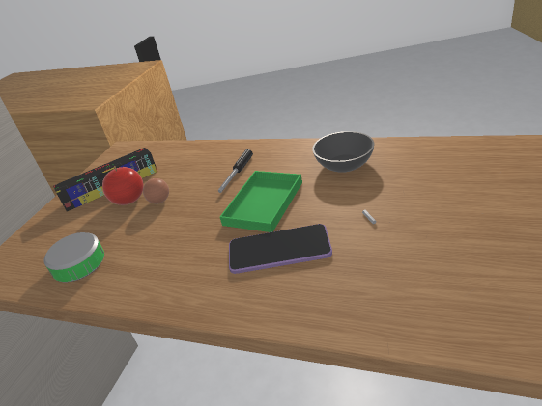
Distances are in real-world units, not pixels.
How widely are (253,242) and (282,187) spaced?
154 mm

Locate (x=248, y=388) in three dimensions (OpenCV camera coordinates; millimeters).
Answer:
(-76, 632, 1485)

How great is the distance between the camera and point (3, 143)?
1.128m

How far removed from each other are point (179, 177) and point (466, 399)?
1113 millimetres

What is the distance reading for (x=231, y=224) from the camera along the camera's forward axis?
710mm

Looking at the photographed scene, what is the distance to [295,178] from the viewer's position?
78.3 cm

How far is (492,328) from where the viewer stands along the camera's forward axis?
486 mm

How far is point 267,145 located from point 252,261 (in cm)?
36.4

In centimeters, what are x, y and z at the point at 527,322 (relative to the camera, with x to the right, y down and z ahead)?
(28.2, 13.1, 48.4)

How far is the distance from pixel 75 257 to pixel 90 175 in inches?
9.44

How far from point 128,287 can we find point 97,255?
87 millimetres

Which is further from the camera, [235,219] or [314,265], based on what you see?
[235,219]

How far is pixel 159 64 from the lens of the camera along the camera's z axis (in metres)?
1.849

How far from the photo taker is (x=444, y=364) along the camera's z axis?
1.511 feet

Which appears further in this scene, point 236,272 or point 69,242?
point 69,242

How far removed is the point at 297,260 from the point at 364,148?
0.980 ft

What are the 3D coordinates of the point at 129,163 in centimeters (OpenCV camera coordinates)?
(-28.2, -7.9, 87.0)

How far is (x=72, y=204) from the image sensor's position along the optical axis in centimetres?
84.2

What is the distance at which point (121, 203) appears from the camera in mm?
802

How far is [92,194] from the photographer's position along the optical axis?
0.854m
